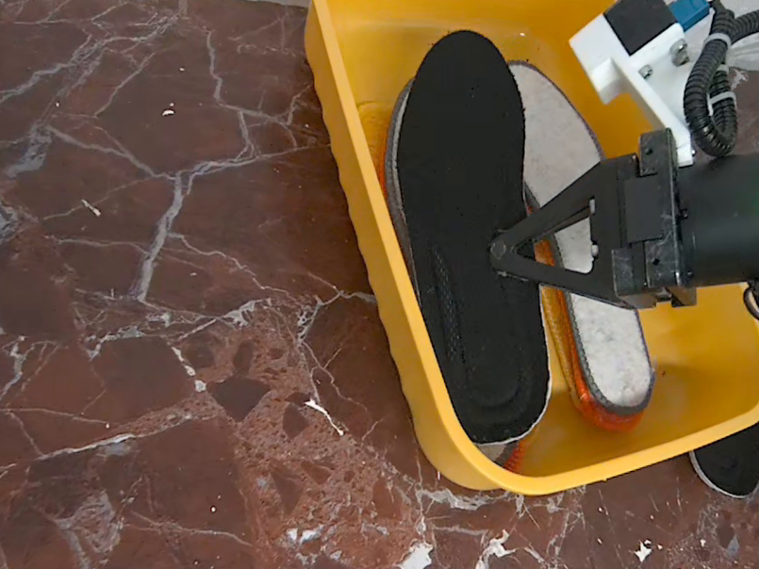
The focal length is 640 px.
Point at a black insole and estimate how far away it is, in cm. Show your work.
Pixel: (464, 107)
Opposite edges: (449, 35), (489, 442)
Span in the image = √((489 − 449)² + (442 − 35)²) = 409 px
Physical span ≈ 24.0 cm
Distance from the camera = focal length × physical span ÷ span in the image = 640 × 24.0 ÷ 409 = 37.6 cm
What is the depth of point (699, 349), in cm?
44.6
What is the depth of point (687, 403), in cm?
43.2
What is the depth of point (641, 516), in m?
0.417
